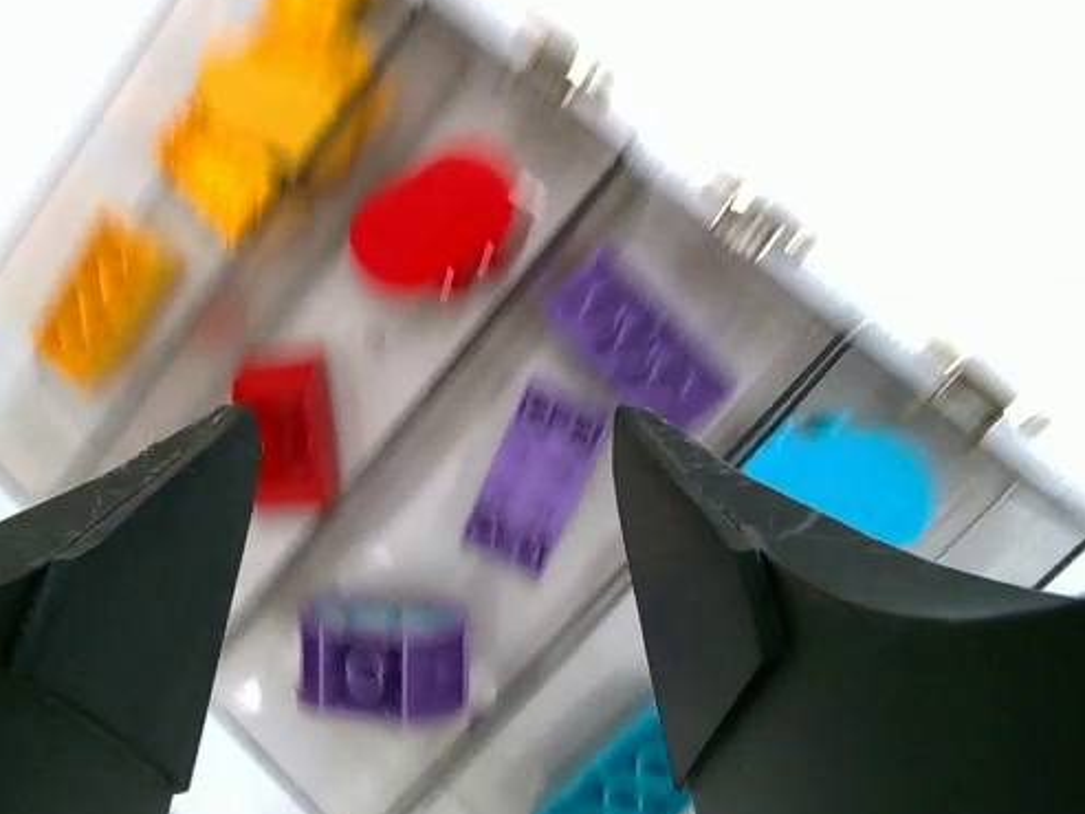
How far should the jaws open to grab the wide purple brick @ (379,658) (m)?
0.038
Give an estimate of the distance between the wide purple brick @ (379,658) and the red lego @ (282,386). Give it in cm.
10.3
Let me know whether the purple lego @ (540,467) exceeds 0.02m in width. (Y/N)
Y.
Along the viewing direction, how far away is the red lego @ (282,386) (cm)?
32.1
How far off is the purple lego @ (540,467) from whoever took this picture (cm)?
29.7
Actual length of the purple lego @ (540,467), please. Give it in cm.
6.0
